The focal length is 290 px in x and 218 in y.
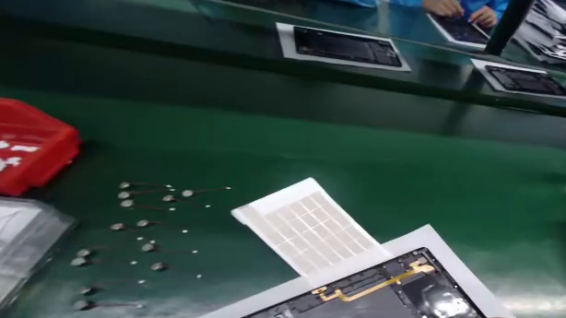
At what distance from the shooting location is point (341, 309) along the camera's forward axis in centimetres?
25.6

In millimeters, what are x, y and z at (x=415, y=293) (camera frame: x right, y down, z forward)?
(123, 184, 253)

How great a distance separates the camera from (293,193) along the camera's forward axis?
345 millimetres

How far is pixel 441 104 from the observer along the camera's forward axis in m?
0.99

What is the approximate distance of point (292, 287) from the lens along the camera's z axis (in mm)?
281

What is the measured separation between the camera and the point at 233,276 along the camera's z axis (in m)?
0.30

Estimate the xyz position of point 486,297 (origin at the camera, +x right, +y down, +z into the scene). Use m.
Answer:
(0.206, 0.198, 0.233)

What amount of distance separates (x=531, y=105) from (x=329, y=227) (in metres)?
0.66

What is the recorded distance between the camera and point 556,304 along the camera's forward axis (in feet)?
0.68

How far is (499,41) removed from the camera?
30.61 inches

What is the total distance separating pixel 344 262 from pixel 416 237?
0.09 metres

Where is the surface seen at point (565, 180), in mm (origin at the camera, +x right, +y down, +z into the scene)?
(473, 27, 370)

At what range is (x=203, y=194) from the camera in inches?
15.56

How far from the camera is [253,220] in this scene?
1.070ft

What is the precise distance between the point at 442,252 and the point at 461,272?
0.04m
